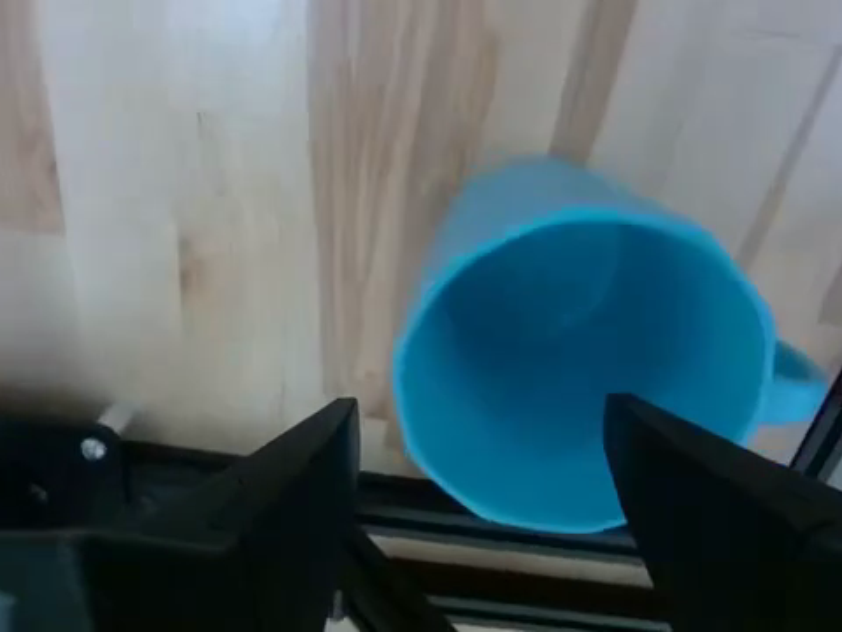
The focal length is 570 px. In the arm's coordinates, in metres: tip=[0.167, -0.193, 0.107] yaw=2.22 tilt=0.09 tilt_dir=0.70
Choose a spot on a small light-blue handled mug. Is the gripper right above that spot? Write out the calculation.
Small light-blue handled mug: pixel (588, 353)
Going straight down, the gripper lands at: (453, 243)
Offset right in the image ≈ 0.048 m
Offset up in the image ≈ -0.034 m
Image right, in the arm's axes = (cos(yaw), sin(yaw)) = (cos(2.22), sin(2.22)) = (-0.605, 0.797)
Image up, in the arm's axes = (-sin(yaw), cos(yaw)) = (-0.797, -0.605)
Move = offset right · image right + offset up · image up = 0.048 · (-0.605, 0.797) + (-0.034) · (-0.797, -0.605) = (-0.002, 0.059) m
Goal = tip + move = (0.167, -0.193) + (-0.002, 0.059) = (0.165, -0.134) m
Length of the move = √((-0.002)² + 0.059²) = 0.059 m
Lined up (within 0.02 m)? 0.059 ≥ 0.02, so no
